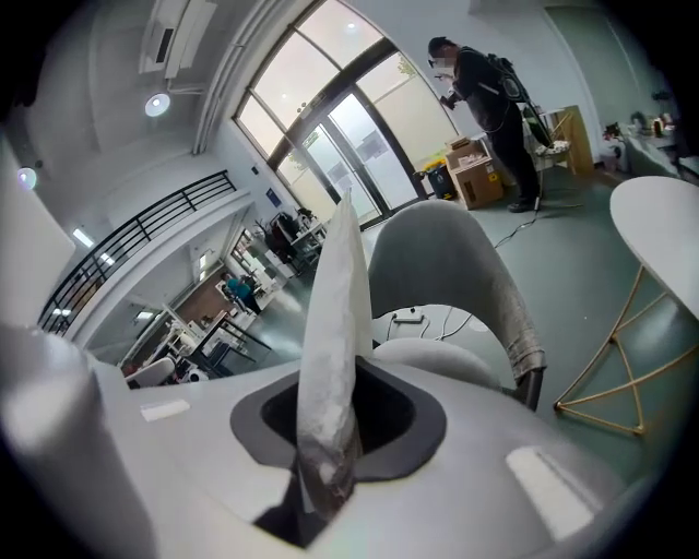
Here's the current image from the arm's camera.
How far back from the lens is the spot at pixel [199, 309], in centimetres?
536.1 centimetres.
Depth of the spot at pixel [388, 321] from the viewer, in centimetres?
115.1 centimetres.
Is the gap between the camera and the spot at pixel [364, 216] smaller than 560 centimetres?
Yes.
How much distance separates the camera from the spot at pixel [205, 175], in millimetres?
3197 millimetres.
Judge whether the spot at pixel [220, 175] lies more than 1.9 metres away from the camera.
Yes.
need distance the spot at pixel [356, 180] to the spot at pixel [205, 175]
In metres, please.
4.070 metres.
